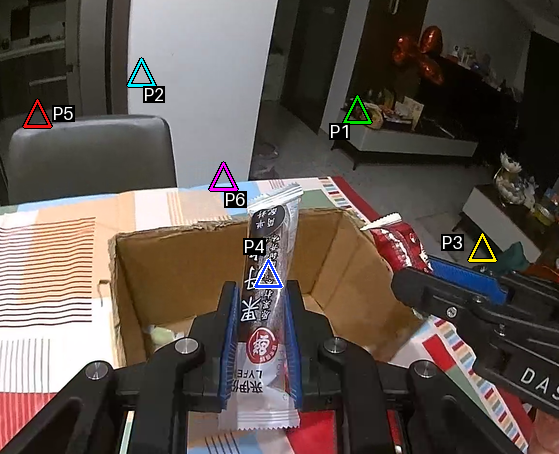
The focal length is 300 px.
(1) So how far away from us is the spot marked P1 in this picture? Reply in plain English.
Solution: The spot marked P1 sits 221cm from the camera.
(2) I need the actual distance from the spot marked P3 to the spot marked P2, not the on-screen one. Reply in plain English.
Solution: A string stretched from the spot marked P3 to the spot marked P2 would measure 240cm.
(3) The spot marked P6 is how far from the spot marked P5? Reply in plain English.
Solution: The distance of the spot marked P5 from the spot marked P6 is about 250cm.
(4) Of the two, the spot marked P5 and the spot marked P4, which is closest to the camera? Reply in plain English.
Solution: Of the two, the spot marked P5 and the spot marked P4, the one nearest the camera is the spot marked P4.
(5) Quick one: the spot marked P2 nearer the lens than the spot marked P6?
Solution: Yes
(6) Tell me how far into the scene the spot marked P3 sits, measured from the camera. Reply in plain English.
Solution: The depth of the spot marked P3 is 188cm.
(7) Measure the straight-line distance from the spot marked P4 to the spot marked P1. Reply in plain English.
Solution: Straight-line distance, the spot marked P4 to the spot marked P1: 239cm.
